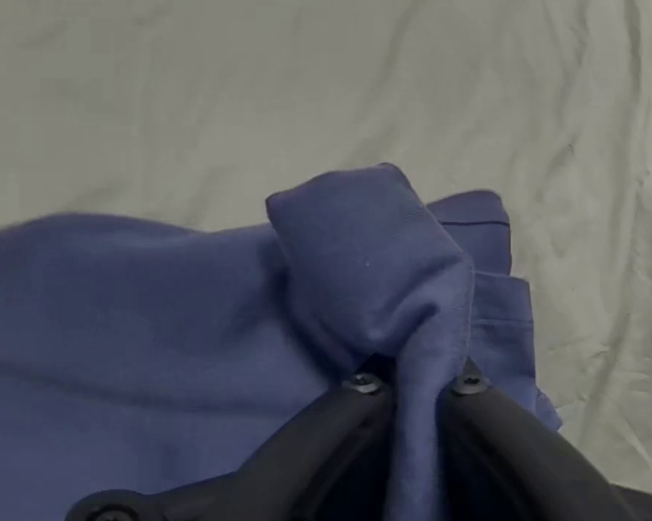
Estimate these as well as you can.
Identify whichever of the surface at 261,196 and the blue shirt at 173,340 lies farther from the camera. surface at 261,196
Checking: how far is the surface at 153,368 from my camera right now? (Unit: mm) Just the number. 127
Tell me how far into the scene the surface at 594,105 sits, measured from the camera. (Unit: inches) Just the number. 8.9
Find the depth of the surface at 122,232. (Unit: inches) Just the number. 6.3
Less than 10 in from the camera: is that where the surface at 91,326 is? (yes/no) yes
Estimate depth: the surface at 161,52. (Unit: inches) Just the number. 8.1
